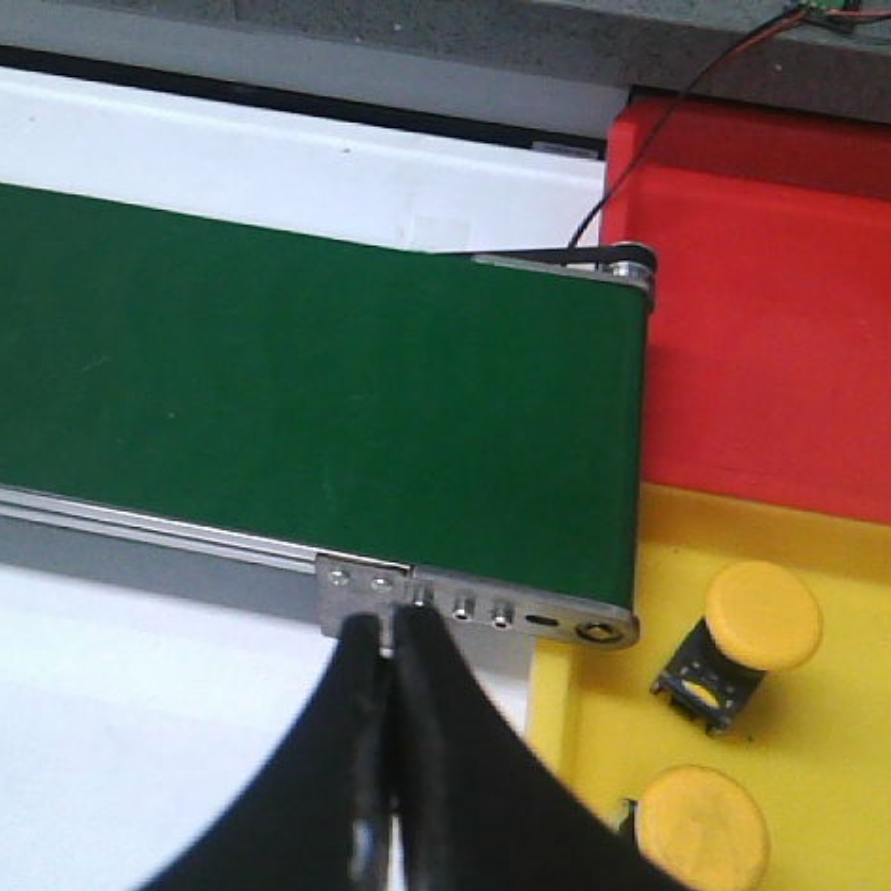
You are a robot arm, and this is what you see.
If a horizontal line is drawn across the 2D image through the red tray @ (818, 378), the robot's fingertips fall below it.
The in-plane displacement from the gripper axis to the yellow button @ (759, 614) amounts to 120 millimetres right and 94 millimetres down.
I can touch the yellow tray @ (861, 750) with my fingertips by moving 179 millimetres right, 170 millimetres down and 197 millimetres forward.
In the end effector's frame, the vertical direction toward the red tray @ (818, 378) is down.
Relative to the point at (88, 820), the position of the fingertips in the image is higher.
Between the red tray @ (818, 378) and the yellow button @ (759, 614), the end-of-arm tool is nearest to the yellow button.
